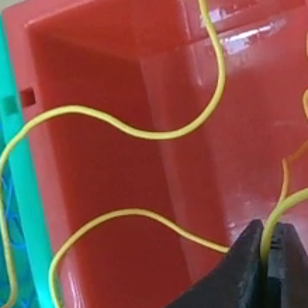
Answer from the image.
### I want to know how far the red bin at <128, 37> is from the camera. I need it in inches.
Maybe 10.3 in.

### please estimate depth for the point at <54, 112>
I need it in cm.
About 23.0 cm from the camera.

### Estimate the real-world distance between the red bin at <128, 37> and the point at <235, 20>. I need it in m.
Roughly 0.046 m in a straight line.

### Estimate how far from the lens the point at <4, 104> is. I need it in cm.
It's about 23.9 cm away.

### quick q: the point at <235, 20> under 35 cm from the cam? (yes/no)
yes

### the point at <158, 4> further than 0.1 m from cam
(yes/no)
yes

